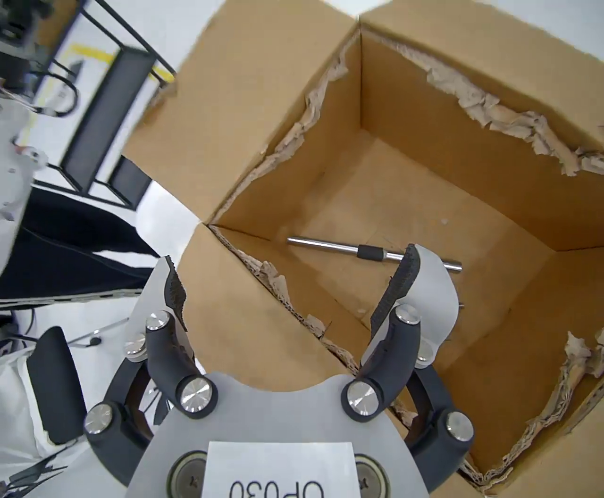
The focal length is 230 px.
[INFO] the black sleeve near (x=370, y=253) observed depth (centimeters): 30.4
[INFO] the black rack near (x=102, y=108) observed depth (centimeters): 109.6
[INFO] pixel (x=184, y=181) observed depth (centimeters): 21.7
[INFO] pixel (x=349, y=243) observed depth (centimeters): 33.0
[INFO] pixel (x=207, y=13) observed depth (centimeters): 143.5
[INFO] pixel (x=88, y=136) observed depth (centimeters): 109.0
